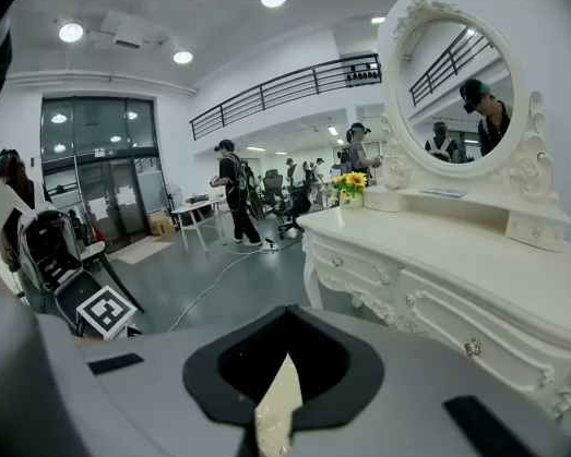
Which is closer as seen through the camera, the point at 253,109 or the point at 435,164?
the point at 435,164

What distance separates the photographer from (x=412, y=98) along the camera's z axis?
0.45 meters

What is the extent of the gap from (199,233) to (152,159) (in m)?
3.95

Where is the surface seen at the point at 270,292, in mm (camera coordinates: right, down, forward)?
(-137, 575, 1417)

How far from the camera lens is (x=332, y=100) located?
3114 mm

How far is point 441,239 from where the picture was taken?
0.32m

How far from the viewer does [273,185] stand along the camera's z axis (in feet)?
11.77

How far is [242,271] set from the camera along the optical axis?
1839 millimetres

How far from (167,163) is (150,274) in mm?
3971

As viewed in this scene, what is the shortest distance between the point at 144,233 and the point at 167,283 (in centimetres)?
357.2

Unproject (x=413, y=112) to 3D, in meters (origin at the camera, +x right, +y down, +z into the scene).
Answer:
(0.499, -0.456, 0.469)

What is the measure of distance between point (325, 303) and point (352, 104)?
3.93 m

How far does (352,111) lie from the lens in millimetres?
3022

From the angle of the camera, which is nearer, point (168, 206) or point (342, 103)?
point (342, 103)

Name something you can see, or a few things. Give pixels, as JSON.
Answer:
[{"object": "stool", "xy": [277, 412]}, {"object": "dressing table", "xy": [460, 264]}, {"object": "oval mirror", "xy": [460, 92]}]

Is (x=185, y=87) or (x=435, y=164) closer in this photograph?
(x=435, y=164)

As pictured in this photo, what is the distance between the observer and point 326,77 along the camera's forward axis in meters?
2.99

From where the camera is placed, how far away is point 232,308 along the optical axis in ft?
4.21
